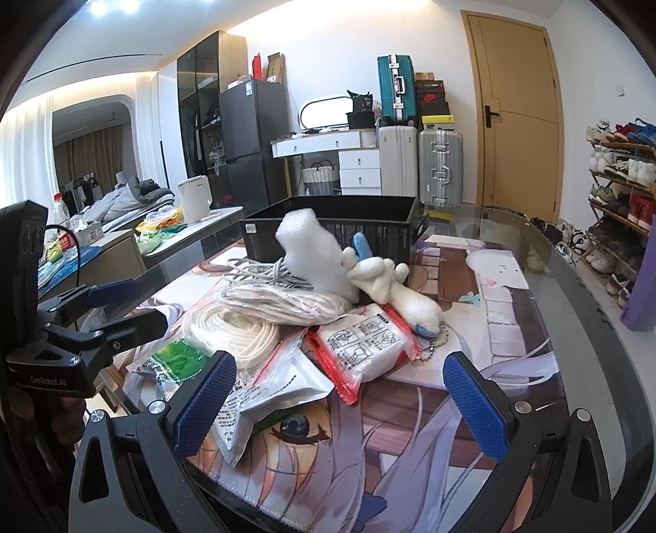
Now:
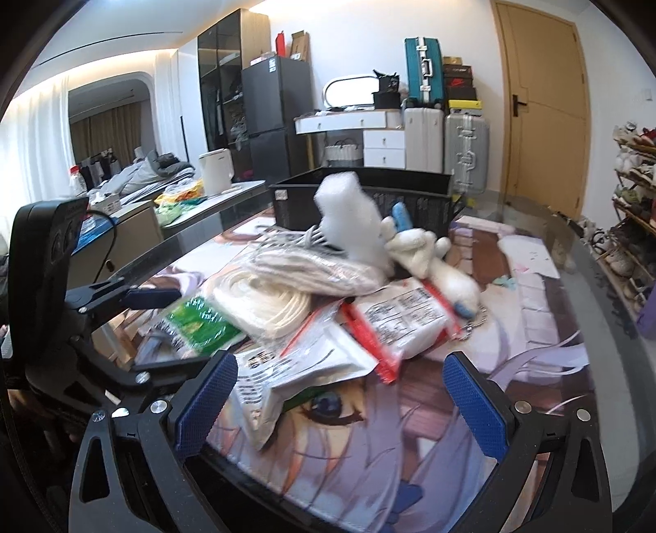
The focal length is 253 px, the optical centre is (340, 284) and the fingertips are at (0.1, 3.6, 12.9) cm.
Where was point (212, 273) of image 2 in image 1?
[190, 305]
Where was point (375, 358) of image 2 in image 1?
[337, 382]
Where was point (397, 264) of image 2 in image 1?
[360, 290]
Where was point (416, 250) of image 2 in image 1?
[376, 278]
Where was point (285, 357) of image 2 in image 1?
[256, 385]
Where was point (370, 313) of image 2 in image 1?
[331, 340]
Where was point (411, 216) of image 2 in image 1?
[371, 244]
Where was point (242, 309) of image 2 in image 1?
[217, 342]
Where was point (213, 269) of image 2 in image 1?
[191, 301]
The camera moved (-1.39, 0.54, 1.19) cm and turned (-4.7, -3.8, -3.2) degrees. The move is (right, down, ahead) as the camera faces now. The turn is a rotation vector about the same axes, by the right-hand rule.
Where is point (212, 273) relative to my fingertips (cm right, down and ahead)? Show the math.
In image 1: (190, 305)
Lens distortion: too large to triangulate
Estimated depth ≈ 23.7 cm
Right of the camera ≈ -13.3 cm
Down from the camera ≈ -1.1 cm
From the fingertips = (right, down, depth) - fingertips = (-13.3, -1.1, 23.7) - (0.1, 3.6, 12.9) = (-13.4, -4.7, 10.8) cm
Between the fingers? no
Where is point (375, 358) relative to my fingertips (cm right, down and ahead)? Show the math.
In image 1: (337, 382)
Lens distortion: too large to triangulate
Estimated depth ≈ 12.6 cm
Right of the camera = (x - centre x) * depth / focal length = (375 - 340) * 12.6 / 253 = 1.7 cm
Down from the camera = (y - centre y) * depth / focal length = (358 - 284) * 12.6 / 253 = 3.7 cm
From the fingertips = (right, down, depth) - fingertips = (1.7, 3.7, 12.6) - (0.1, 3.6, 12.9) = (1.6, 0.1, -0.3) cm
Between the fingers? yes
